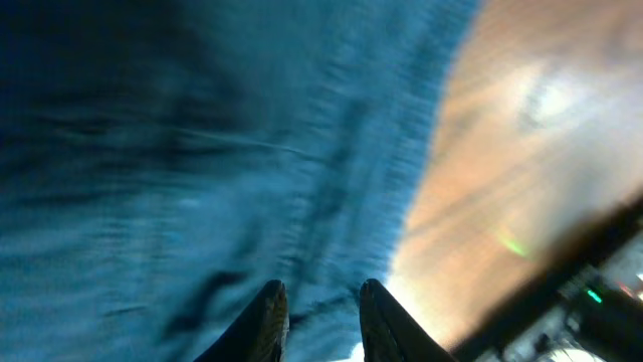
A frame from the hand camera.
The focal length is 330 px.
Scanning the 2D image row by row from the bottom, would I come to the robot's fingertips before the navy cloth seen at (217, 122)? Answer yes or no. yes
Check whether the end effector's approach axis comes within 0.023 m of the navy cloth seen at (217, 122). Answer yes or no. no
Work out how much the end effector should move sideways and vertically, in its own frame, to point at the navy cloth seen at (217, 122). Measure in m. 0.047 to the left, 0.032 up
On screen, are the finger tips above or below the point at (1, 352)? above
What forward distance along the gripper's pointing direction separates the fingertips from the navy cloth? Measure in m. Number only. 0.071
